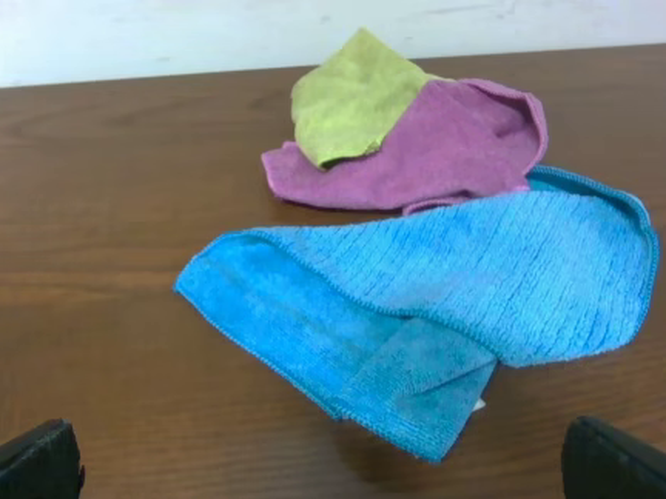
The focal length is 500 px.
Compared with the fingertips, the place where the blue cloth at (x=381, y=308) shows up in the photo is higher.
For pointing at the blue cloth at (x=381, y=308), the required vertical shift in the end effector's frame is down.
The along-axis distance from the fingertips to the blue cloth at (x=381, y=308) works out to 18cm.
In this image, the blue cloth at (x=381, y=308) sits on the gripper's right.
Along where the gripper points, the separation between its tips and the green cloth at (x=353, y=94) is 39cm.
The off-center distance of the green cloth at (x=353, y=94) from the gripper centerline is 3cm right.
